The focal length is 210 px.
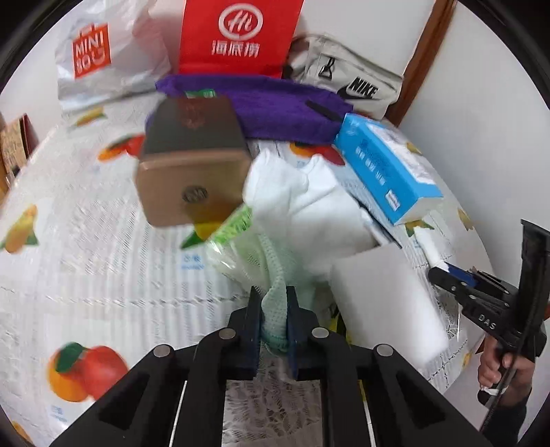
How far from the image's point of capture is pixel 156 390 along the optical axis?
4.6 centimetres

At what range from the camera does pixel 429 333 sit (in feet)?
0.305

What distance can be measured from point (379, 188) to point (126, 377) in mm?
282

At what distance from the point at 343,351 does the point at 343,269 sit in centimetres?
6.3

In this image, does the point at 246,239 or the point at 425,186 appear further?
the point at 425,186

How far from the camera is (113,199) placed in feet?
0.504

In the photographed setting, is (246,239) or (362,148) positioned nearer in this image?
(246,239)

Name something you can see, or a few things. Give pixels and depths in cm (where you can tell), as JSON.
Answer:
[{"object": "brown box", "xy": [189, 165], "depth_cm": 11.7}, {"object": "white foam block", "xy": [385, 299], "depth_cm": 10.7}, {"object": "pale green mesh sock", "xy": [273, 303]}]

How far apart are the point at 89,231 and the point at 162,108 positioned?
126 millimetres

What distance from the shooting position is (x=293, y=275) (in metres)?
0.128

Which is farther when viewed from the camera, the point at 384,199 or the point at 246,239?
the point at 384,199

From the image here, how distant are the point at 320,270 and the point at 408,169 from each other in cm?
17.6

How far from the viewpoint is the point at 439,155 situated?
50.0 cm

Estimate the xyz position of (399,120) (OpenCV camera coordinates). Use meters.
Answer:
(0.494, -0.457, 0.610)

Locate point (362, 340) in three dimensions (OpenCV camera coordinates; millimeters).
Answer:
(50, 56, 98)

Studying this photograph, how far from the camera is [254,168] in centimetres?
13.1

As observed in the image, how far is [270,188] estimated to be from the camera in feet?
0.427

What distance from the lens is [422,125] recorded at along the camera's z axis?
0.528 metres
